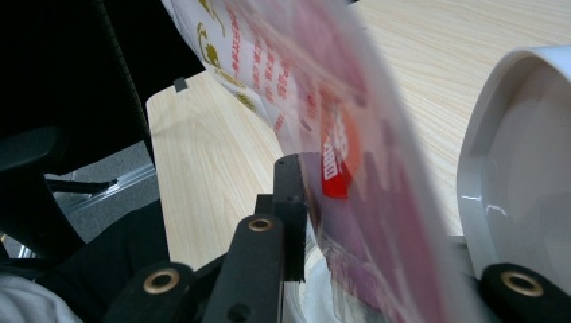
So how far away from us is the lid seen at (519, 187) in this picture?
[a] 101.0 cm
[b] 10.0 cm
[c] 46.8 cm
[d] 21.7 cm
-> b
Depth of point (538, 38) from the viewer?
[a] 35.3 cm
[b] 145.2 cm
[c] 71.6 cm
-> a
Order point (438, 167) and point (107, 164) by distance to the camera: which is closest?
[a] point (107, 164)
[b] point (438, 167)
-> b
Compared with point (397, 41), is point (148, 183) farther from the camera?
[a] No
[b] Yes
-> b
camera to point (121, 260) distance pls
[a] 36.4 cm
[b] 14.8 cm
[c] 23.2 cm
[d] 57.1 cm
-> a
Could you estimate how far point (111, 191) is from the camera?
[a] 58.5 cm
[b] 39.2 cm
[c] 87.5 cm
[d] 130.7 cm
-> d
